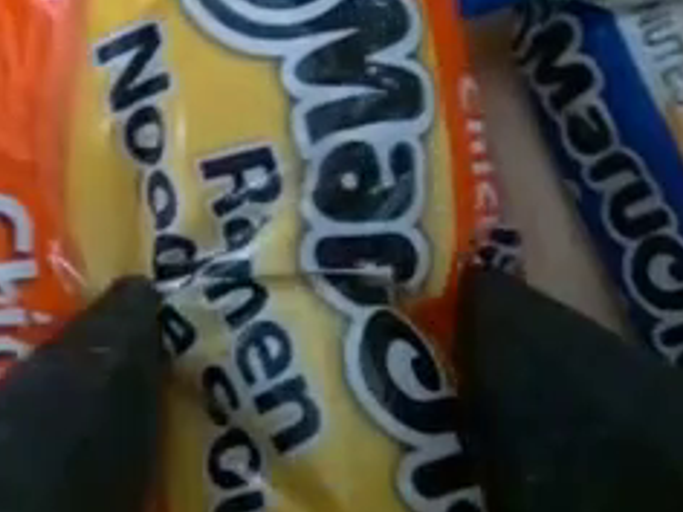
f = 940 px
[request] From the camera, how far is the point at (594, 232)?
[reply] 0.122 metres.
[request] How far back from the lens is the orange packet @ (232, 229)?
[reply] 0.098 metres.
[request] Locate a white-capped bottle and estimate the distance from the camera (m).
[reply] Not visible.
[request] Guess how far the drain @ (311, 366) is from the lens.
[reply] No drain visible.
